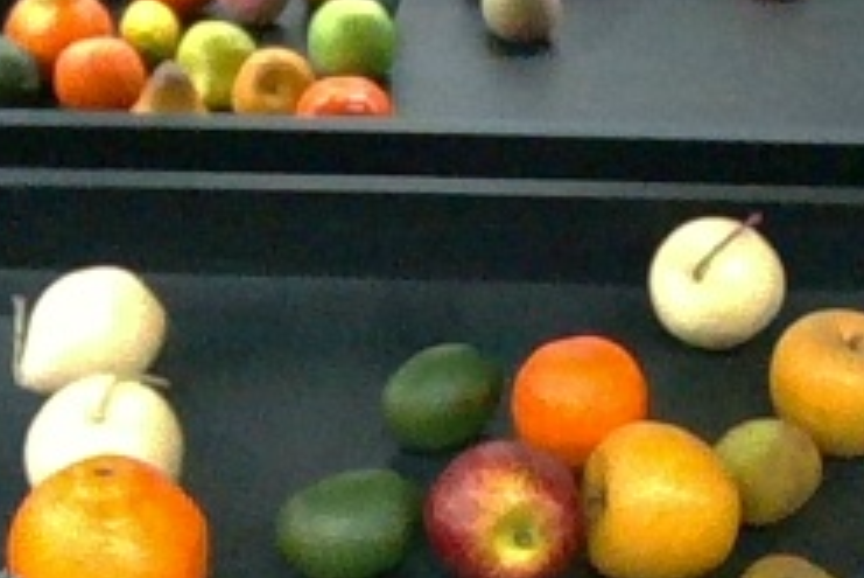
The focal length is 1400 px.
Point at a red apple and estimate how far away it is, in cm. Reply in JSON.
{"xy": [501, 513], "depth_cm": 68.8}
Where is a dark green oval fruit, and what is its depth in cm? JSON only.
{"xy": [348, 527], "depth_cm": 70.8}
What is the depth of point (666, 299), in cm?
90.6
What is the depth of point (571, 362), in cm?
78.8
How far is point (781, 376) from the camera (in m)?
0.817
